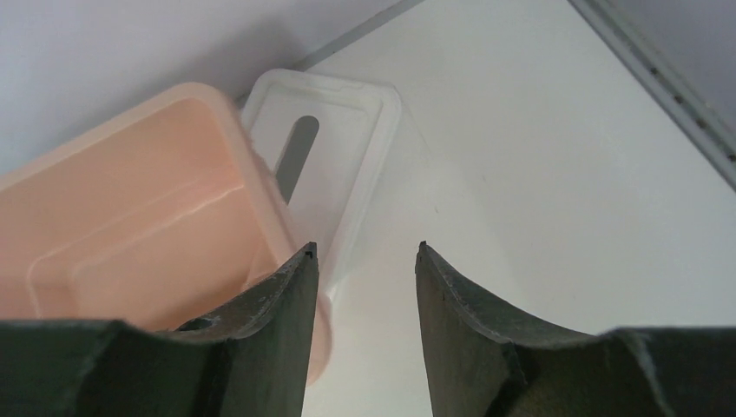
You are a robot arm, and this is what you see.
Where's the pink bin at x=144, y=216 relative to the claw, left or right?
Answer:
left
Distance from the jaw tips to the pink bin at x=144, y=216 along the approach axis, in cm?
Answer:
approximately 14.6 centimeters
